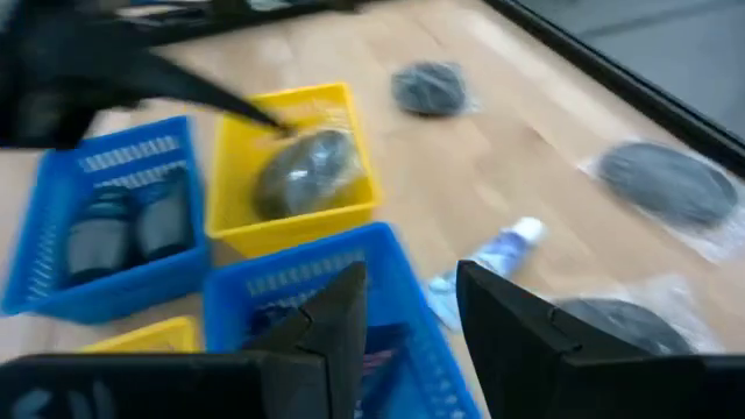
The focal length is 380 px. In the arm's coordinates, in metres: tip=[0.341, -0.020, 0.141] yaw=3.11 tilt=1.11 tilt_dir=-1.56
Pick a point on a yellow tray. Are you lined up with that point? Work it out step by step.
Yellow tray: pixel (311, 106)
Going straight down, the gripper lands at: (414, 415)
Gap right in the picture ≈ -0.076 m
Gap up in the picture ≈ 0.243 m
Picture right, in the arm's axes = (cos(yaw), sin(yaw)) = (cos(3.11), sin(3.11)) = (-1.000, 0.032)
Picture up, in the arm's axes = (-sin(yaw), cos(yaw)) = (-0.032, -1.000)
Move = gap right × picture right + gap up × picture up = -0.076 × (-1.000, 0.032) + 0.243 × (-0.032, -1.000) = (0.068, -0.245) m
New position = tip + move = (0.341, -0.020) + (0.068, -0.245) = (0.409, -0.265) m
Length of the move = √(0.068² + (-0.245)²) = 0.254 m
Lined up (within 0.02 m)? 0.254 ≥ 0.02, so no
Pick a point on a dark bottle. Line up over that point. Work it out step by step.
Dark bottle: pixel (99, 234)
Going straight down, the gripper lands at: (414, 415)
Gap right in the picture ≈ -0.207 m
Gap up in the picture ≈ 0.103 m
Picture right, in the arm's axes = (cos(yaw), sin(yaw)) = (cos(3.11), sin(3.11)) = (-1.000, 0.032)
Picture up, in the arm's axes = (-sin(yaw), cos(yaw)) = (-0.032, -1.000)
Move = gap right × picture right + gap up × picture up = -0.207 × (-1.000, 0.032) + 0.103 × (-0.032, -1.000) = (0.204, -0.110) m
New position = tip + move = (0.341, -0.020) + (0.204, -0.110) = (0.545, -0.130) m
Length of the move = √(0.204² + (-0.110)²) = 0.232 m
Lined up already (within 0.02 m)? 0.232 ≥ 0.02, so no
